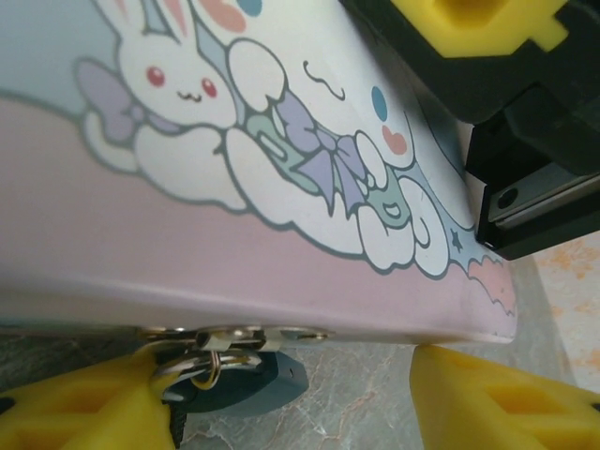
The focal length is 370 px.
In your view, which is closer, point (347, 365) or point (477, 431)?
point (477, 431)

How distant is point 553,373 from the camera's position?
0.394m

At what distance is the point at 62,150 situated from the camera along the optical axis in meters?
0.030

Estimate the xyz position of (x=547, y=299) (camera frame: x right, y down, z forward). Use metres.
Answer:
(0.322, 0.094, 0.468)

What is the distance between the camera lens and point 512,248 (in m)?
0.091

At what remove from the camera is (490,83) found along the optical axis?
0.208ft

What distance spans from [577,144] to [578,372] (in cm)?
57.1

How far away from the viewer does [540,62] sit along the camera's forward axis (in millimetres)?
57

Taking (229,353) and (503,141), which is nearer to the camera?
(229,353)

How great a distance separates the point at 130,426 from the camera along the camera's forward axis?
62 mm

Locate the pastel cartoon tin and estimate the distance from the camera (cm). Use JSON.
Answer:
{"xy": [187, 234], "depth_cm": 3.5}

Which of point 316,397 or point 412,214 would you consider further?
point 316,397

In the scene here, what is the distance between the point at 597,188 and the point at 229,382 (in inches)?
3.44

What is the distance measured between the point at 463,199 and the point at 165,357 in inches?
3.22

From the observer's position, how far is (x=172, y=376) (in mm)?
69

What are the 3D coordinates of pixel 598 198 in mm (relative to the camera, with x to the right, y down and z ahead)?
(61, -6, 74)

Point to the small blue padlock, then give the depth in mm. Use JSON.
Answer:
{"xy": [247, 380], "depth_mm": 82}

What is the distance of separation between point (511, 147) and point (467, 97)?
3.7 cm

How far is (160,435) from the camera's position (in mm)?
75
